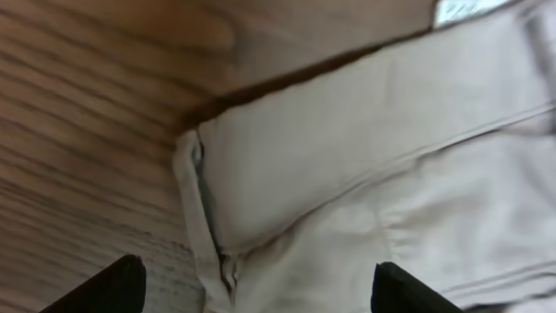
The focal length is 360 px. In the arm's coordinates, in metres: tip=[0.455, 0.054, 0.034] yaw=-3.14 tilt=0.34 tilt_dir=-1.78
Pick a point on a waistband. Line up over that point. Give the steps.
Waistband: at (349, 126)
Spot straight below the gripper: (251, 227)
Offset right in the image ≈ 0.034 m
Offset up in the image ≈ 0.039 m
Image right, in the arm's axes = (cos(yaw), sin(yaw)) = (cos(-3.14), sin(-3.14)) = (-1.000, -0.002)
Image up, in the arm's axes = (-sin(yaw), cos(yaw)) = (0.002, -1.000)
Move = offset right × image right + offset up × image up = 0.034 × (-1.000, -0.002) + 0.039 × (0.002, -1.000) = (-0.034, -0.039) m
Goal = tip + move = (0.455, 0.054) + (-0.034, -0.039) = (0.421, 0.015) m
Length of the move = √((-0.034)² + (-0.039)²) = 0.052 m
Lined up before moving (within 0.02 m)? 0.052 ≥ 0.02, so no
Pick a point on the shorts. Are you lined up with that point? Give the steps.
Shorts: at (381, 204)
Spot straight below the gripper: (251, 227)
Offset right in the image ≈ 0.048 m
Offset up in the image ≈ 0.010 m
Image right, in the arm's axes = (cos(yaw), sin(yaw)) = (cos(-3.14), sin(-3.14)) = (-1.000, -0.002)
Image up, in the arm's axes = (-sin(yaw), cos(yaw)) = (0.002, -1.000)
Move = offset right × image right + offset up × image up = 0.048 × (-1.000, -0.002) + 0.010 × (0.002, -1.000) = (-0.048, -0.010) m
Goal = tip + move = (0.455, 0.054) + (-0.048, -0.010) = (0.407, 0.044) m
Length of the move = √((-0.048)² + (-0.010)²) = 0.049 m
Lined up (within 0.02 m)? 0.049 ≥ 0.02, so no
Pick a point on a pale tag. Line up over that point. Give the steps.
Pale tag: at (471, 7)
Spot straight below the gripper: (251, 227)
Offset right in the image ≈ 0.080 m
Offset up in the image ≈ 0.082 m
Image right, in the arm's axes = (cos(yaw), sin(yaw)) = (cos(-3.14), sin(-3.14)) = (-1.000, -0.002)
Image up, in the arm's axes = (-sin(yaw), cos(yaw)) = (0.002, -1.000)
Move = offset right × image right + offset up × image up = 0.080 × (-1.000, -0.002) + 0.082 × (0.002, -1.000) = (-0.080, -0.082) m
Goal = tip + move = (0.455, 0.054) + (-0.080, -0.082) = (0.375, -0.028) m
Length of the move = √((-0.080)² + (-0.082)²) = 0.115 m
Lined up before moving (within 0.02 m)? 0.115 ≥ 0.02, so no
